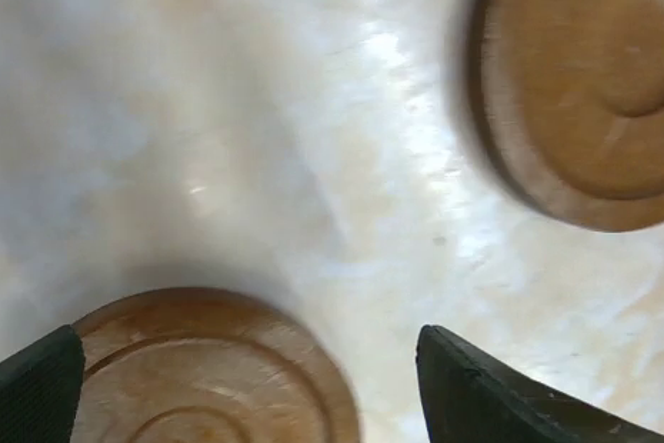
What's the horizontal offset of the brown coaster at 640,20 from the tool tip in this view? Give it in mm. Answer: 113 to the right
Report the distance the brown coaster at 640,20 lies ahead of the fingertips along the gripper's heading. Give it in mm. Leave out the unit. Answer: 86
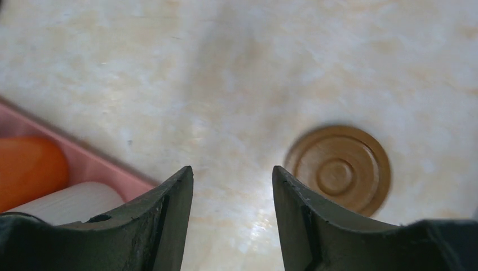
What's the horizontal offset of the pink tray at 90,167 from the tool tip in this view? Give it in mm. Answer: 171 to the left
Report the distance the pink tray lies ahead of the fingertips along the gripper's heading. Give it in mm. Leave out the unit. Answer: 76
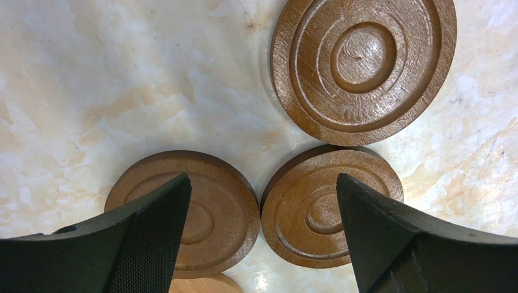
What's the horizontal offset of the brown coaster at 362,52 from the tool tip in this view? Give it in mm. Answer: 60 to the right
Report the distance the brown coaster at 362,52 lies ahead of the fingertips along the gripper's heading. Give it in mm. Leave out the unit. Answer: 66
